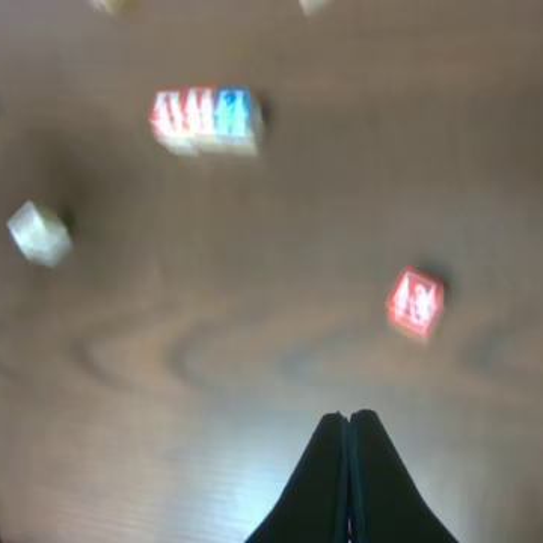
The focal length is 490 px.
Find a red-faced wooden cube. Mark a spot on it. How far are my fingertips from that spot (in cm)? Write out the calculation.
Where the fingertips would meet: pixel (341, 449), depth ≈ 9.5 cm
Red-faced wooden cube: pixel (415, 302), depth ≈ 32.7 cm
Forward = object depth - fingertip depth = 32.7 - 9.5 = 23.2 cm
Right of the fingertips ≈ 4.9 cm
Down from the fingertips ≈ -1.3 cm
Straight-line distance = sqrt(forward^2 + right^2 + down^2) = sqrt(23.2^2 + 4.9^2 + (-1.3)^2) = 23.7 cm
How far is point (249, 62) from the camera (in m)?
0.443
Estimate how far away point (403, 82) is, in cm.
39.9
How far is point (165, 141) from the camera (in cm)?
44.7
